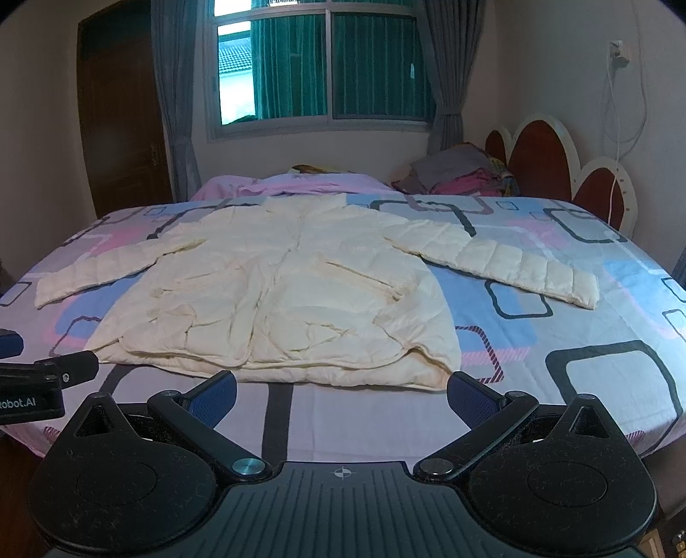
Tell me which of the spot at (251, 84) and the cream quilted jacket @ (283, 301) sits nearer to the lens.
cream quilted jacket @ (283, 301)

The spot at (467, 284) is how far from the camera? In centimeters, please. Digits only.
50.8

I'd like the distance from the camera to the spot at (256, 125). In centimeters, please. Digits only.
196.2

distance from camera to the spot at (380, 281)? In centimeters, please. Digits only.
46.8

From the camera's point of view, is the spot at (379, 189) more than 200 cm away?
No.

